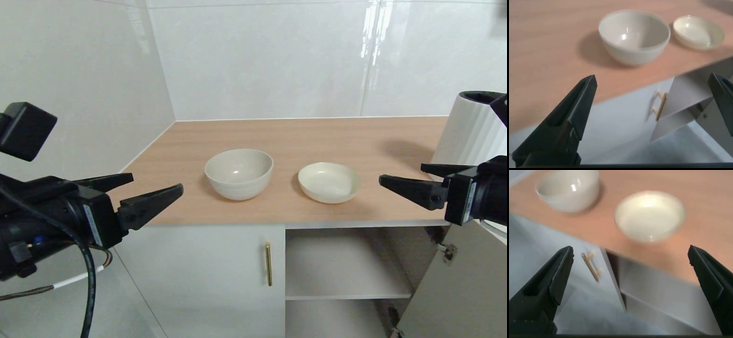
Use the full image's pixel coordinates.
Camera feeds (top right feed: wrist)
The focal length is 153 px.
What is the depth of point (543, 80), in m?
0.281
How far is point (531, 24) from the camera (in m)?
0.369
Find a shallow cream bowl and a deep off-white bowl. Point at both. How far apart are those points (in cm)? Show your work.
Shallow cream bowl: pixel (698, 31), depth ~ 46.3 cm
Deep off-white bowl: pixel (634, 35), depth ~ 37.0 cm
Gap in the image plane ~ 19.3 cm
Depth gap = 46.3 - 37.0 = 9.3 cm
Distance = sqrt(gap in the image plane**2 + depth gap**2) = sqrt(19.3**2 + 9.3**2) = 21.4 cm
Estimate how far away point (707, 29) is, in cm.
46.4
